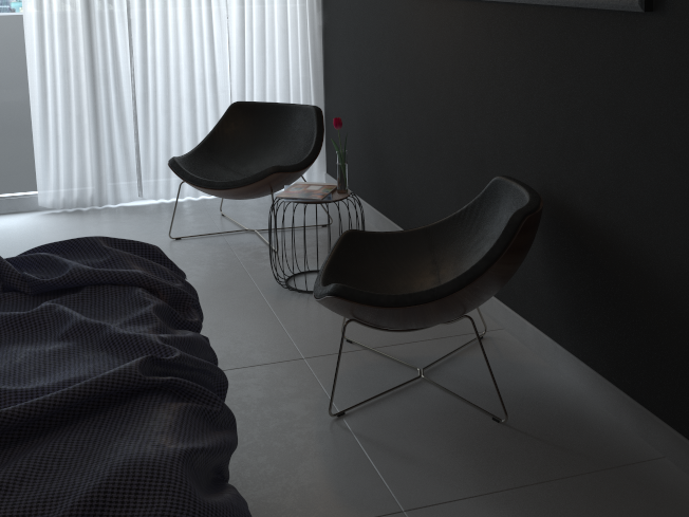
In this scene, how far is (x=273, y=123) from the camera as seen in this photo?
547cm

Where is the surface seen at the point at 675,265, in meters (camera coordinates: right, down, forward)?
(0.97, 0.02, 2.75)

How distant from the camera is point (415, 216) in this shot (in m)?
4.75

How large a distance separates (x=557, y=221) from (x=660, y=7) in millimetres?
966

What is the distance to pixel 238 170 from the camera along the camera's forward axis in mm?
5364

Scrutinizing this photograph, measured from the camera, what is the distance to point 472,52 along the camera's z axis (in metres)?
3.87

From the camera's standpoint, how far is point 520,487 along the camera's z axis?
278 centimetres

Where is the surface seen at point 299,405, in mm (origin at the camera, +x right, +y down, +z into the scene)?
(-153, 498, 3303)

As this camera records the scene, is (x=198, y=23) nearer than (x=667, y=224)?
No

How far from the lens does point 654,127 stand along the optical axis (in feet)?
9.00

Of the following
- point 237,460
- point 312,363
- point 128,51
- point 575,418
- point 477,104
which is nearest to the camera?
point 237,460

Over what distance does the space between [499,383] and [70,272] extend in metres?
1.57

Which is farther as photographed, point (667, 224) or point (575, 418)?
point (575, 418)

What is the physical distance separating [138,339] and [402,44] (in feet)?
8.96

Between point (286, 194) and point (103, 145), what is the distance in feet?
6.59

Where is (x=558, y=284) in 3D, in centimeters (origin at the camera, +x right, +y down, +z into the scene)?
(78, 9, 343)

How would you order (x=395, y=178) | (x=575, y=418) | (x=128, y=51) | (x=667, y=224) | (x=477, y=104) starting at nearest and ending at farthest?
(x=667, y=224) → (x=575, y=418) → (x=477, y=104) → (x=395, y=178) → (x=128, y=51)

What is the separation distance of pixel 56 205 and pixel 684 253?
13.7 ft

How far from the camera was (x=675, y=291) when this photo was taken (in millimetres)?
2764

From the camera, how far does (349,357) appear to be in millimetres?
3667

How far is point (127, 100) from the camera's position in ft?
18.9

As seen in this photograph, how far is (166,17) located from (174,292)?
131 inches

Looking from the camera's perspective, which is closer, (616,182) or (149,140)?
(616,182)
